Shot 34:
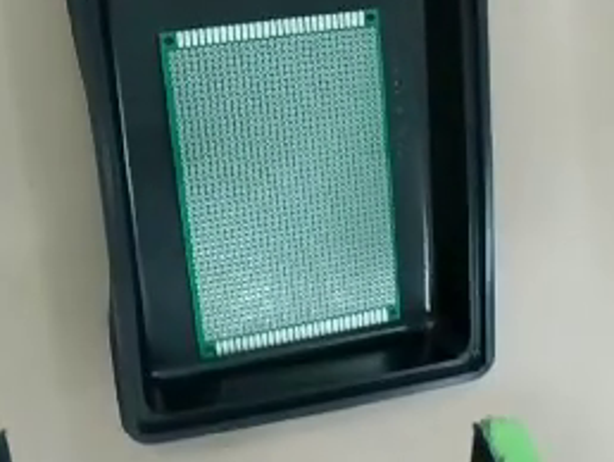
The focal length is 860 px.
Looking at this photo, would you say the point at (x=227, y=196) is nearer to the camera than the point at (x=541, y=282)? yes
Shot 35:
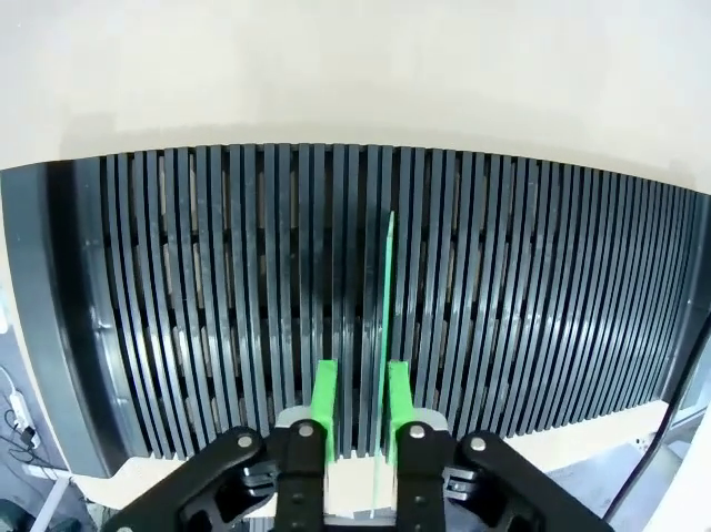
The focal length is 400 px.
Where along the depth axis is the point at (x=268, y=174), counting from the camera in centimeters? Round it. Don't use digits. seventeen centimetres
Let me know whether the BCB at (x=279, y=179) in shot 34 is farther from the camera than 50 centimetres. no
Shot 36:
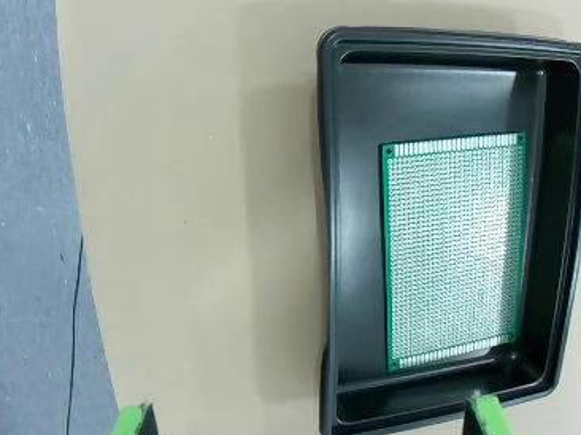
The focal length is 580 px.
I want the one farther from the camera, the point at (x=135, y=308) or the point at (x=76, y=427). the point at (x=76, y=427)
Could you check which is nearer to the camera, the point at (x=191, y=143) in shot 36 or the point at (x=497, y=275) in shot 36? the point at (x=191, y=143) in shot 36
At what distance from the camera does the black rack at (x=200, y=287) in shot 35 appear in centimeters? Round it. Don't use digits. nineteen centimetres
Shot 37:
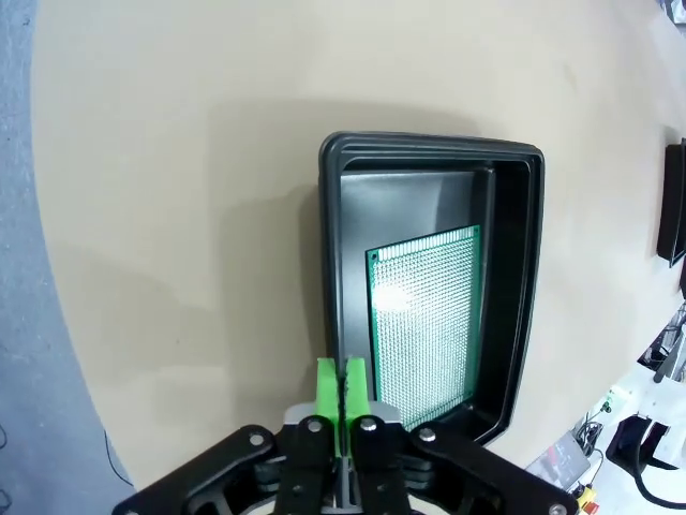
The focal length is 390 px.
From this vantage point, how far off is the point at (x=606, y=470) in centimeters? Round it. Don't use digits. two hundred thirty-three centimetres
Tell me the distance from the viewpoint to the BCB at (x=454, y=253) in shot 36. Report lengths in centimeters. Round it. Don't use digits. twenty-eight centimetres
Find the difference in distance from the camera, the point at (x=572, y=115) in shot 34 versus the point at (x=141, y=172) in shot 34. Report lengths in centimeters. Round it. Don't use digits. five centimetres
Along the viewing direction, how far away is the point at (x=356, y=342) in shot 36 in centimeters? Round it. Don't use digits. twenty-eight centimetres
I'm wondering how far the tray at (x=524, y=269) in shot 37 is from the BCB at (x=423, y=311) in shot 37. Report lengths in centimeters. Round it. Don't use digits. seven centimetres
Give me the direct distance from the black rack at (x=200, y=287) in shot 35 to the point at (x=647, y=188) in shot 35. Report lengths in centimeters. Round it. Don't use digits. twenty-seven centimetres
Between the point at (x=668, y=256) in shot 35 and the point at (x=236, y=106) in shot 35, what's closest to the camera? the point at (x=236, y=106) in shot 35
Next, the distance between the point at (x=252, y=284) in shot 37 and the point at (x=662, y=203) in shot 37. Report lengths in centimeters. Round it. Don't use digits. fifty-seven centimetres
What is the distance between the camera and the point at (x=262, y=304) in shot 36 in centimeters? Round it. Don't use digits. twenty-seven centimetres
